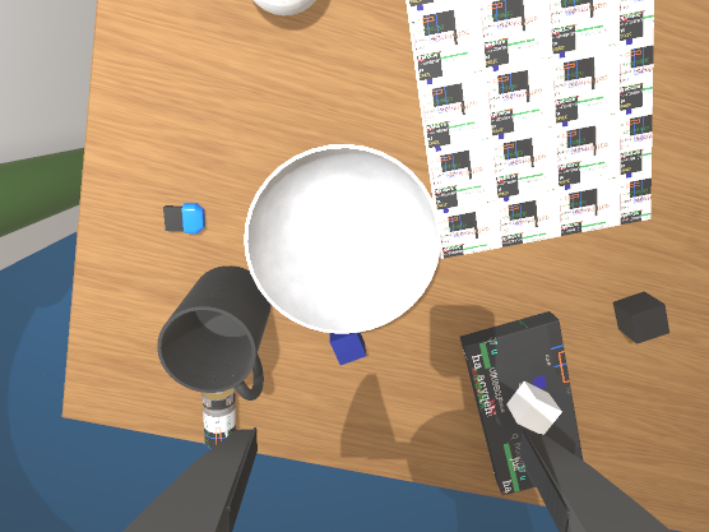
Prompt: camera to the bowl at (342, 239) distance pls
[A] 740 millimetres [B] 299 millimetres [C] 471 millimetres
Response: [C] 471 millimetres

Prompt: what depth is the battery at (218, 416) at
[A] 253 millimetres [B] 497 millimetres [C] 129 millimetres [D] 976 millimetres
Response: [B] 497 millimetres

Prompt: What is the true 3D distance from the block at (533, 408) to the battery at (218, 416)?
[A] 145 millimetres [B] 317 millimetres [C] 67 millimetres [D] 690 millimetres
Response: [B] 317 millimetres

